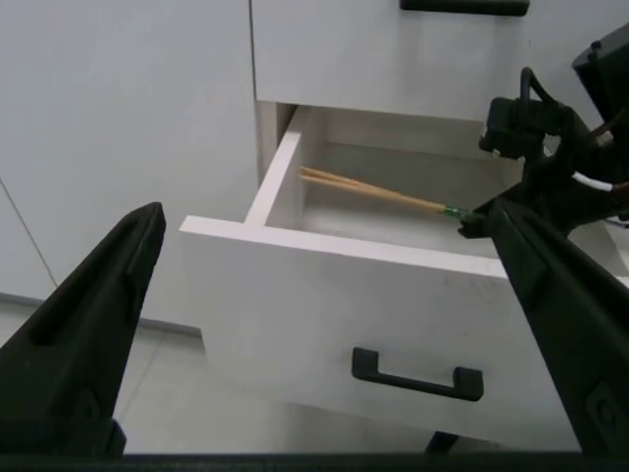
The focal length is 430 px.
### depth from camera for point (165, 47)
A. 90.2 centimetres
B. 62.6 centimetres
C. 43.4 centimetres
C

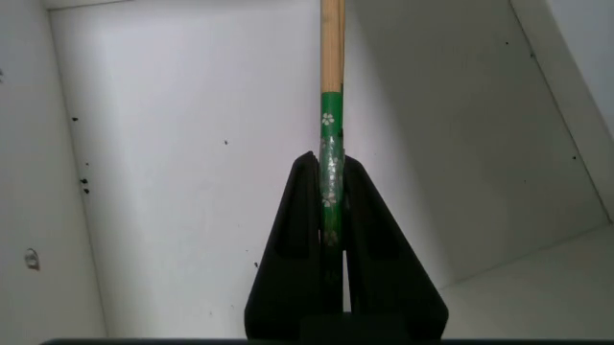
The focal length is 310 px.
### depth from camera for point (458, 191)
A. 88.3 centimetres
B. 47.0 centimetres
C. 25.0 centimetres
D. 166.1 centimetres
C

